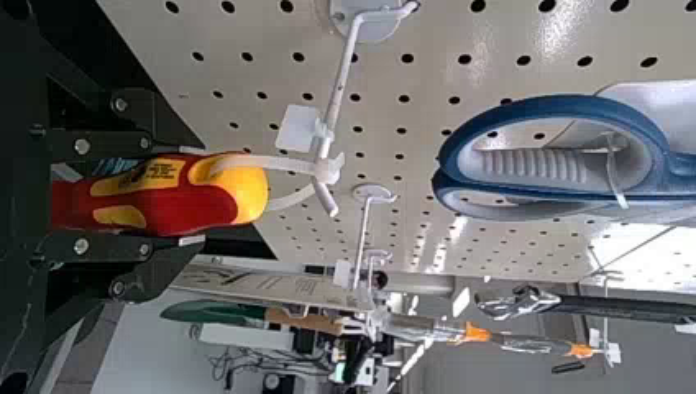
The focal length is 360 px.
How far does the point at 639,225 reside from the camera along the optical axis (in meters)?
0.320

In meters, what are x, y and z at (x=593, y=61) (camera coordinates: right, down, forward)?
(0.123, -0.067, 0.176)

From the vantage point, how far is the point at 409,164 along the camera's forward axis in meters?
0.272

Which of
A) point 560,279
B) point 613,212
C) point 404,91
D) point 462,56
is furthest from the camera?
point 560,279

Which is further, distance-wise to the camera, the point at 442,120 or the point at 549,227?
the point at 549,227

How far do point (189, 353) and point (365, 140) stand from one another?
4.705 ft

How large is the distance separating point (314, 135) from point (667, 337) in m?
1.883

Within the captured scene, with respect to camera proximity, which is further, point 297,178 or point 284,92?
point 297,178

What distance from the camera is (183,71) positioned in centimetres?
21.0

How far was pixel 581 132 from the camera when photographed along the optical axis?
10.6 centimetres

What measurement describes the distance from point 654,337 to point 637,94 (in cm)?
183.3

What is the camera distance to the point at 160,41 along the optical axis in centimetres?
19.3

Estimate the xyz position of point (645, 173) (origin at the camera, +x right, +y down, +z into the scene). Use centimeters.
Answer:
(8.6, -0.7, 10.2)

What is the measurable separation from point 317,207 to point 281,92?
0.154m

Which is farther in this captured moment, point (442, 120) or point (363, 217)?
point (363, 217)

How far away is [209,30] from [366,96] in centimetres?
9.2

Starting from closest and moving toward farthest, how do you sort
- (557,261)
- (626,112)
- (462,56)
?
(626,112)
(462,56)
(557,261)

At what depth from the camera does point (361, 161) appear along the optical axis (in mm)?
274

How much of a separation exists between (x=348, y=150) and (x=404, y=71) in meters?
0.083

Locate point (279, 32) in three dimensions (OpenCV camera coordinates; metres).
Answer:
(-0.035, -0.084, 0.180)

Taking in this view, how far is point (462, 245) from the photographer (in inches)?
15.57

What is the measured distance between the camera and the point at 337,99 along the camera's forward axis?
14.1cm

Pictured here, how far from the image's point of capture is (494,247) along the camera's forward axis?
0.392m
